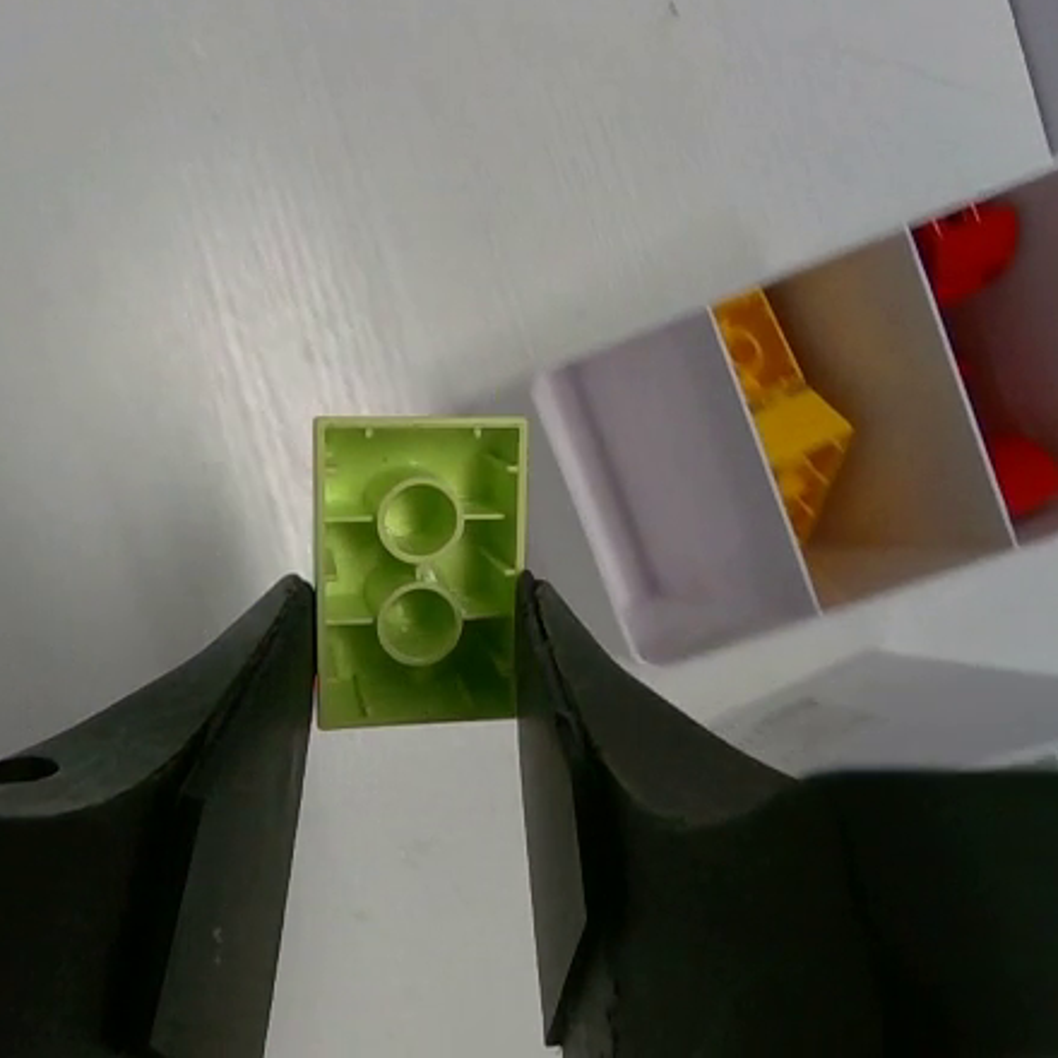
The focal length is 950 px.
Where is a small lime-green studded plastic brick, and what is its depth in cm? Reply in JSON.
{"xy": [417, 498], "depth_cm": 14.0}
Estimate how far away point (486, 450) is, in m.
0.144
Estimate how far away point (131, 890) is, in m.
0.063
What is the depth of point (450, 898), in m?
0.320
